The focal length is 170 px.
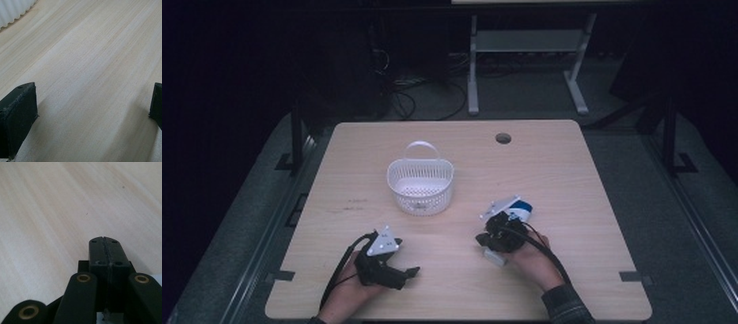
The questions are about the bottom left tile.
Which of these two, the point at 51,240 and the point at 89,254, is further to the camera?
the point at 51,240

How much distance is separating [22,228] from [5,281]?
4.4cm

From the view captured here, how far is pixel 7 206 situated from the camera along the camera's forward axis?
0.502ft

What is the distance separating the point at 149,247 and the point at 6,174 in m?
0.147

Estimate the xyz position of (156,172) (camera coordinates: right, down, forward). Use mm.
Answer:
(66, -62, 144)

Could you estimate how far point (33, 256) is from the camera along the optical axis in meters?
0.136

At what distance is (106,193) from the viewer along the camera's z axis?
0.144 meters

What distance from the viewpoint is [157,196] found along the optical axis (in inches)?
5.40

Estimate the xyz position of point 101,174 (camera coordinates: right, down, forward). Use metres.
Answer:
(0.018, -0.062, 0.151)

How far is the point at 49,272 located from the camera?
0.130m

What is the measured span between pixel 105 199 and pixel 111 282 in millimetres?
88

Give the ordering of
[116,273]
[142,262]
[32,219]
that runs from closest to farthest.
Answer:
[116,273]
[142,262]
[32,219]

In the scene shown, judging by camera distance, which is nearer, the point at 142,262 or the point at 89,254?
the point at 89,254

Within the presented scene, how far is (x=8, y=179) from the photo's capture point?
6.40 inches

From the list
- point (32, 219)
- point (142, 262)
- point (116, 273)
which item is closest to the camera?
point (116, 273)

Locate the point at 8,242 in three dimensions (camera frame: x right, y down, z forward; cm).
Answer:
(-5.9, -0.1, 14.2)

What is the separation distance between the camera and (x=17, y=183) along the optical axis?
160mm

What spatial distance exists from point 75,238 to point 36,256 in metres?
0.034

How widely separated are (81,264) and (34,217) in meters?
0.078

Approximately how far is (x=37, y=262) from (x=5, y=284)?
1.12 inches

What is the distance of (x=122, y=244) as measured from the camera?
0.129 m

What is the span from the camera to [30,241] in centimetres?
14.0
